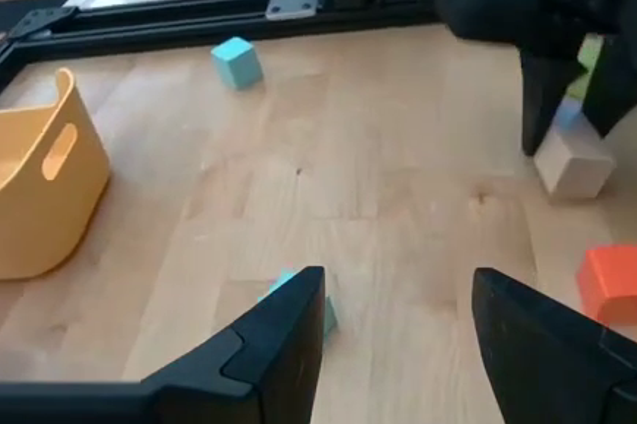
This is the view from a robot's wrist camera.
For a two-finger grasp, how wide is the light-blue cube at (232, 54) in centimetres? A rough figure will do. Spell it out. four centimetres
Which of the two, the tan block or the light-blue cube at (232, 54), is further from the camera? the light-blue cube
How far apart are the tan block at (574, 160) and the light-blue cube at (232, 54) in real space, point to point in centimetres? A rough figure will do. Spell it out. twenty-nine centimetres
